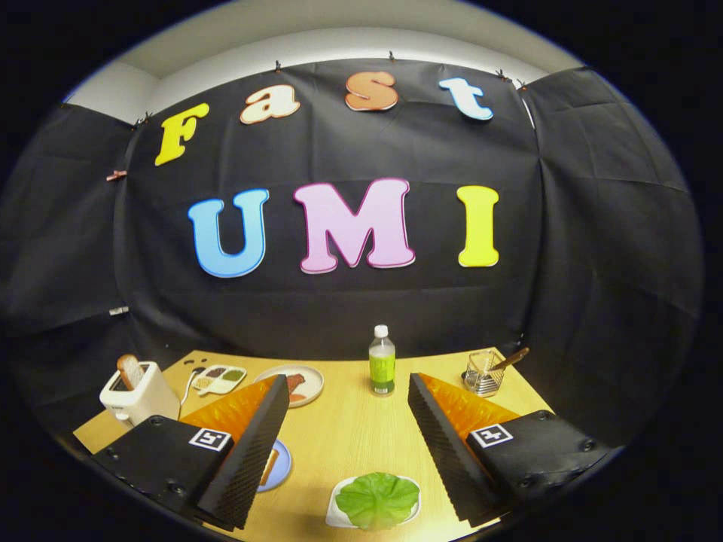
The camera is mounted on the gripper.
worktop position in the image:
column 344, row 429
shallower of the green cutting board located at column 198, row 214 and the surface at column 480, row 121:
Not in view
